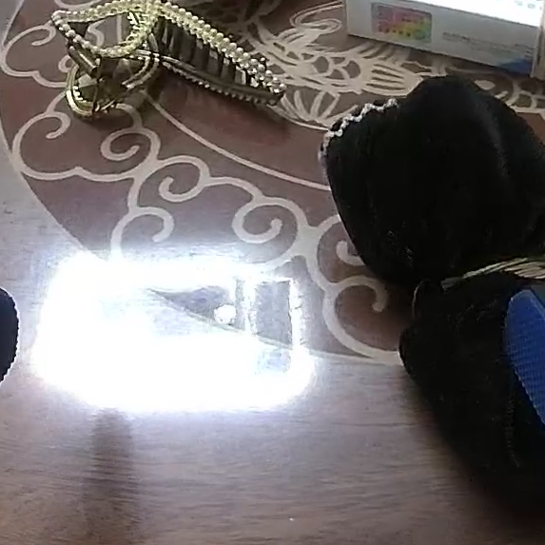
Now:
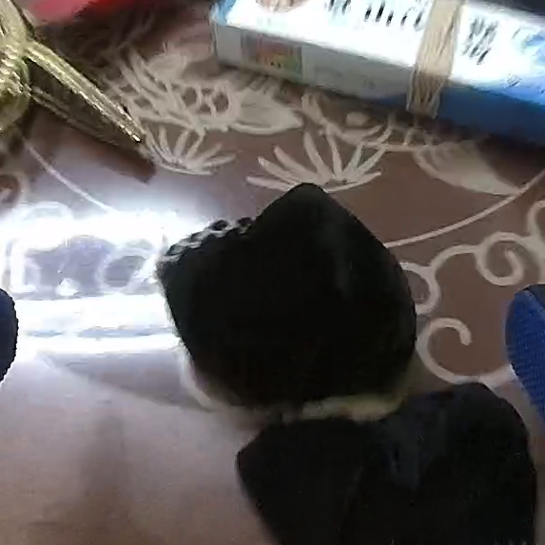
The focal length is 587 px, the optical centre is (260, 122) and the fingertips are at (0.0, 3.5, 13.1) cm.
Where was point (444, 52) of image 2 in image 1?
out of view
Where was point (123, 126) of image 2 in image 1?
[262, 79]
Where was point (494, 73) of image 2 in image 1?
out of view
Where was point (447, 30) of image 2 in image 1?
out of view
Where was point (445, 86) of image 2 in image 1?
out of view
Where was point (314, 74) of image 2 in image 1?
[443, 41]
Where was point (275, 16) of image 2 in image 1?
out of view
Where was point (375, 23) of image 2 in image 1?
out of view
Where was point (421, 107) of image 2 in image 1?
out of view
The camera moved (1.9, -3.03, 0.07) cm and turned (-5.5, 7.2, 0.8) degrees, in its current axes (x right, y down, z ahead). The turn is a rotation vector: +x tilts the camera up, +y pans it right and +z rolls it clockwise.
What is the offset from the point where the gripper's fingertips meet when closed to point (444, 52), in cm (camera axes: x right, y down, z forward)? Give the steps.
Match in image 1: out of view, so can't triangulate
Depth ≈ 17.6 cm
Right of the camera ≈ 5.8 cm
Down from the camera ≈ -2.2 cm
Offset = (right, down, depth) - fingertips = (5.8, -2.2, 17.6) - (0.0, 3.5, 13.1) = (5.8, -5.7, 4.5) cm
Between the fingers? no
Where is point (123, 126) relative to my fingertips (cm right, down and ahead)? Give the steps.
Match in image 1: (262, 79)
Lens distortion: small
Corrected for the turn = (262, 79) rotated by (5.5, -7.2, -0.8) degrees = (186, 22)
Disparity in y = 22 - 126 = -104 px
Pixels from centre = 22 - 122 = -100 px
Depth = (focal length × move down - pixels from centre × move ahead) / disparity = (587 × (-3.03) - (-100) × 0.07) / (-104) = (-1778.61 - (-7)) / (-104) = -1771.61 / (-104) = 17.0 cm
Right of the camera = (x - centre x) × depth / focal length = (123 - 260) × 17.0 / 587 = -4.0 cm
Down from the camera = (y - centre y) × depth / focal length = (126 - 122) × 17.0 / 587 = 0.1 cm
Offset = (right, down, depth) - fingertips = (-4.0, 0.1, 17.0) - (0.0, 3.5, 13.1) = (-4.0, -3.4, 3.9) cm
Between the fingers? no
